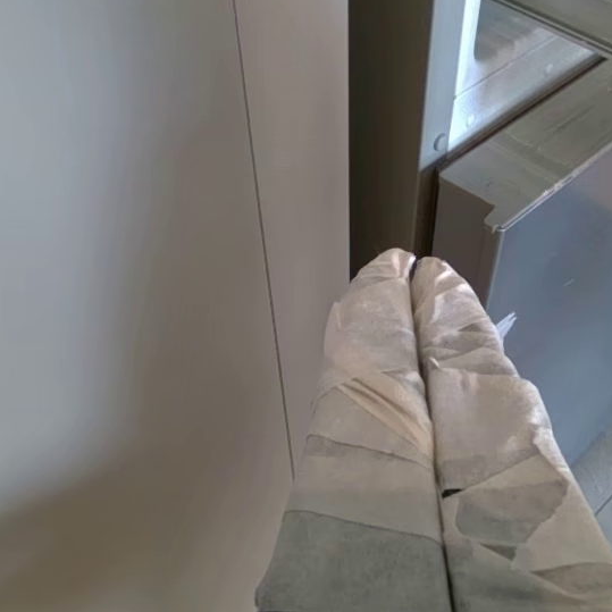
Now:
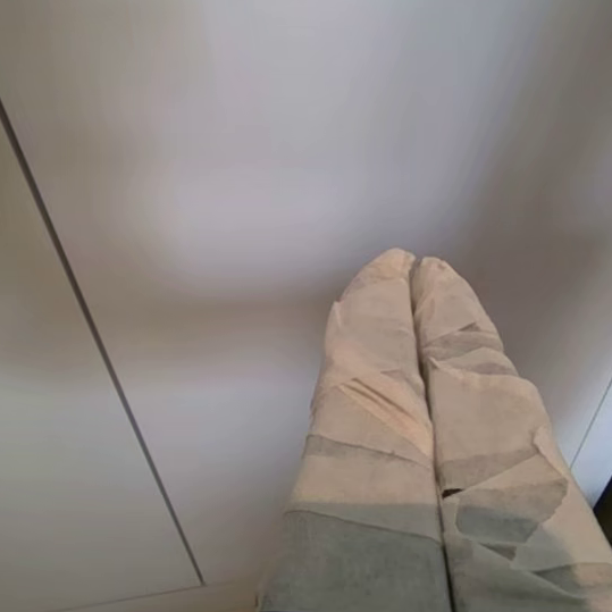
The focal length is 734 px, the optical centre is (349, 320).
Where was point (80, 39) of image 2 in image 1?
out of view
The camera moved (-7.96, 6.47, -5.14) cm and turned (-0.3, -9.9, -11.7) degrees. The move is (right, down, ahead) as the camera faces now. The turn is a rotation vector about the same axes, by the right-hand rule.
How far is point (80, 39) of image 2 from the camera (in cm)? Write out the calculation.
Same point in image 1: out of view, so can't triangulate
Estimated depth ≈ 33.6 cm
